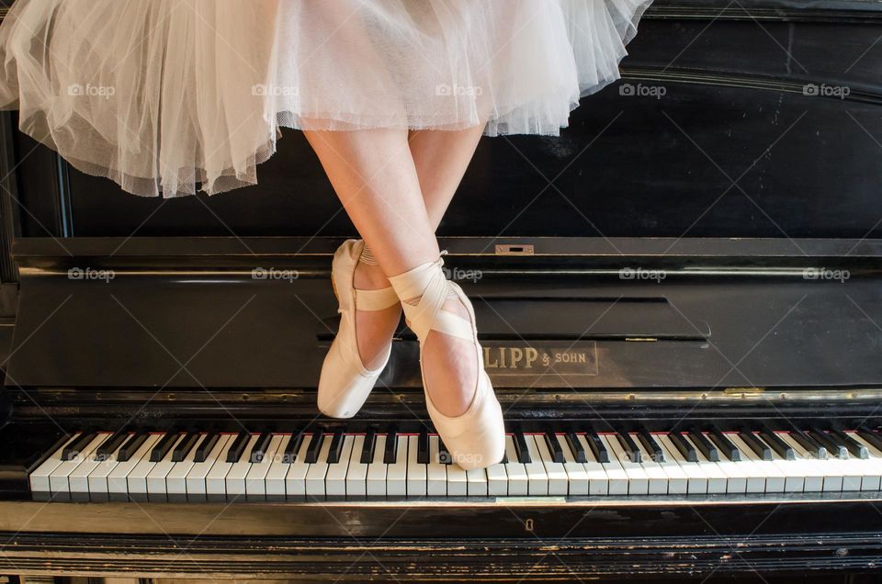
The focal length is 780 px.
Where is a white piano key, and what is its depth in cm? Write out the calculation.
Location: (205, 469)
Edge pixels: (187, 499), (226, 434)
Size in the image = sqrt((226 - 187)^2 + (499 - 434)^2) = 76 px
True size: about 9.2 cm
Depth = focal length * true size / size in the image = 780 * 9.2 / 76 = 94.4 cm
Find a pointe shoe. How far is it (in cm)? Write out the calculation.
Location: (484, 407)
Edge pixels: (420, 265), (486, 466)
Size in the image = sqrt((486 - 420)^2 + (466 - 265)^2) = 212 px
True size: about 24.3 cm
Depth = focal length * true size / size in the image = 780 * 24.3 / 212 = 89.4 cm
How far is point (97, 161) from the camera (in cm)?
98.3
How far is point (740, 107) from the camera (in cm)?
116.5
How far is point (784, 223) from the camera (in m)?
1.196
